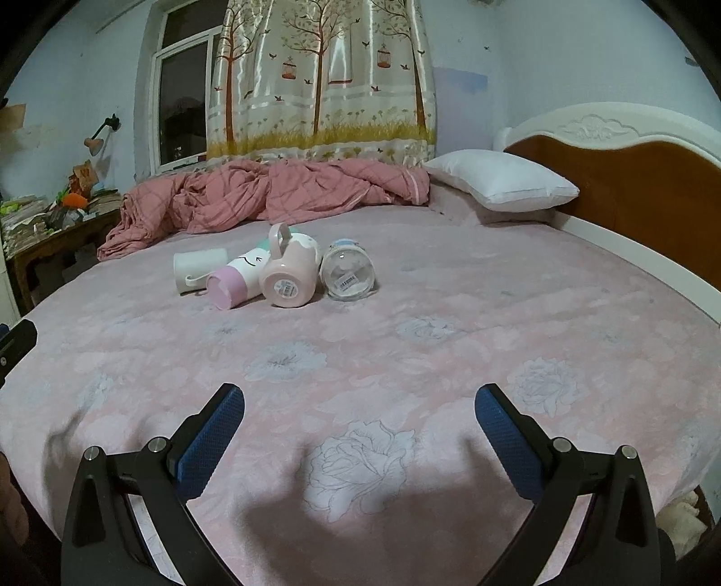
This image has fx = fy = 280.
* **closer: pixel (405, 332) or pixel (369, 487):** Pixel (369, 487)
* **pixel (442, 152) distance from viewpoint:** 130 centimetres
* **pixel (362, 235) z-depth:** 76 centimetres
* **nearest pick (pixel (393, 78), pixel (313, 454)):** Pixel (313, 454)
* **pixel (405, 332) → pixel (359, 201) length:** 95 centimetres
